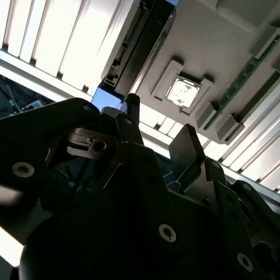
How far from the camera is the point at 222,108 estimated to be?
293mm

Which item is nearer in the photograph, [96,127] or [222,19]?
[96,127]

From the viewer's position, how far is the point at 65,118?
0.095 metres

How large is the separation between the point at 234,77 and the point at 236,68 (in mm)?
11

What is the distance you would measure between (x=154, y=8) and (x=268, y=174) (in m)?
0.350

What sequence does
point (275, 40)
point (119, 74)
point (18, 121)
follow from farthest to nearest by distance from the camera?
point (275, 40)
point (119, 74)
point (18, 121)

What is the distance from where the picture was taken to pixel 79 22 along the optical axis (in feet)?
0.931

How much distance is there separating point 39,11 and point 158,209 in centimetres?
30.7

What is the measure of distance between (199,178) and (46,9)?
11.09 inches

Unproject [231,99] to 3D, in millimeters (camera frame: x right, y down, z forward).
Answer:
(113, -50, 284)

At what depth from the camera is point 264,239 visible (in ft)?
0.322

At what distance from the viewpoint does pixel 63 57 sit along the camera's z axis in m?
0.309

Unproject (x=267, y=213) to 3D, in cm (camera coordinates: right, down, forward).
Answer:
(5.8, 3.4, 10.5)

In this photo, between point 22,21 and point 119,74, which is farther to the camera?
point 22,21

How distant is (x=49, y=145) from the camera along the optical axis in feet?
0.281

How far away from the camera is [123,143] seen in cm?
9.7

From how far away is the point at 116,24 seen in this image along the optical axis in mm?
282
